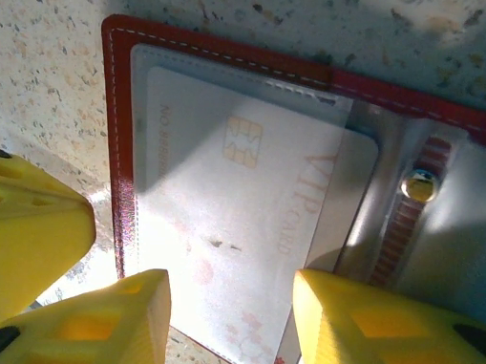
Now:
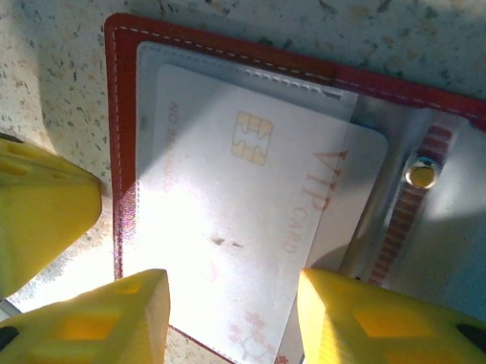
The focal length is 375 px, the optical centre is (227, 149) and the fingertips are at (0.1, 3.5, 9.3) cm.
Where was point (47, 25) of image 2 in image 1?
[80, 31]
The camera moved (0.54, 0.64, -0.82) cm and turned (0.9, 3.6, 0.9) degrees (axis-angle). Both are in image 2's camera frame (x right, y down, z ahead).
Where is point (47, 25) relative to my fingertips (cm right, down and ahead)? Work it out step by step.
In image 1: (80, 31)
Lens distortion: small
Corrected for the turn = (80, 31) rotated by (-0.9, -3.6, -0.9) degrees = (51, 37)
Disparity in y = 37 − 25 = 12 px
Pixels from centre = 37 − 149 = -112 px
Depth = (focal length × move down − pixels from centre × move ahead) / disparity = (375 × 0.64 − (-112) × (-0.82)) / 12 = (240 − 91.84) / 12 = 148.16 / 12 = 12.3 cm
Right of the camera = (x − centre x) × depth / focal length = (47 − 227) × 12.3 / 375 = -5.9 cm
Down from the camera = (y − centre y) × depth / focal length = (25 − 149) × 12.3 / 375 = -4.1 cm
Offset = (right, down, depth) − fingertips = (-5.9, -4.1, 12.3) − (0.1, 3.5, 9.3) = (-6.0, -7.6, 3.0) cm
Between the fingers? no
